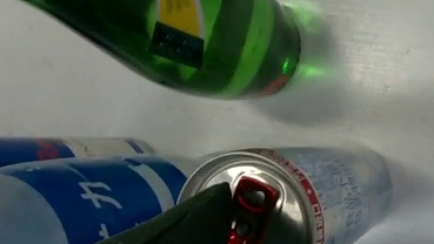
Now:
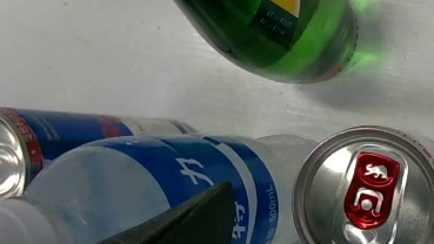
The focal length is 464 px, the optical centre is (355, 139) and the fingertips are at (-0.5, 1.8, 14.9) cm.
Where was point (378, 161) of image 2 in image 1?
[257, 186]
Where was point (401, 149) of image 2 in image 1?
[278, 173]
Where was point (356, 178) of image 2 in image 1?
[235, 203]
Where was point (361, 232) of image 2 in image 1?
out of view
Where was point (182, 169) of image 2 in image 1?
[84, 193]
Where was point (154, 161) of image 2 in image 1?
[54, 186]
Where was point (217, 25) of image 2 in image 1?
[124, 51]
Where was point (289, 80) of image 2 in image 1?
[232, 97]
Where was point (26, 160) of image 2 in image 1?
out of view
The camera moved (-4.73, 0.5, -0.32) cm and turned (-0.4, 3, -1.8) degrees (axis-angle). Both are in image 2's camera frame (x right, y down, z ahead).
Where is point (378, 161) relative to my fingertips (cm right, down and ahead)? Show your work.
In image 1: (257, 186)
Lens distortion: small
With the camera's turn undone = (257, 186) rotated by (0.4, -3, 1.8) degrees = (230, 180)
Disparity in x = 230 - 378 = -148 px
Pixels from centre = 230 - 355 = -125 px
Depth = (focal length · move right - pixels from centre · move ahead) / disparity = (464 · (-4.73) - (-125) · (-0.32)) / (-148) = (-2194.72 - 40) / (-148) = -2234.72 / (-148) = 15.1 cm
Right of the camera = (x - centre x) · depth / focal length = (378 - 355) · 15.1 / 464 = 0.7 cm
Down from the camera = (y - centre y) · depth / focal length = (161 - 139) · 15.1 / 464 = 0.7 cm
Offset = (right, down, depth) - fingertips = (0.7, 0.7, 15.1) - (-0.5, 1.8, 14.9) = (1.2, -1.1, 0.2) cm
Would closing now pinch that exact spot? maybe
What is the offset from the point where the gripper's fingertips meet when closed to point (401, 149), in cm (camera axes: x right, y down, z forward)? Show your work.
In image 1: (278, 173)
Lens distortion: small
With the camera's turn undone = (278, 173) rotated by (0.4, -3, 1.8) degrees = (252, 167)
Disparity in x = 252 - 401 = -149 px
Pixels from centre = 252 - 355 = -103 px
Depth = (focal length · move right - pixels from centre · move ahead) / disparity = (464 · (-4.73) - (-103) · (-0.32)) / (-149) = (-2194.72 - 32.96) / (-149) = -2227.68 / (-149) = 15.0 cm
Right of the camera = (x - centre x) · depth / focal length = (401 - 355) · 15.0 / 464 = 1.5 cm
Down from the camera = (y - centre y) · depth / focal length = (149 - 139) · 15.0 / 464 = 0.3 cm
Offset = (right, down, depth) - fingertips = (1.5, 0.3, 15.0) - (-0.5, 1.8, 14.9) = (2.0, -1.5, 0.1) cm
Would closing now pinch that exact spot? maybe
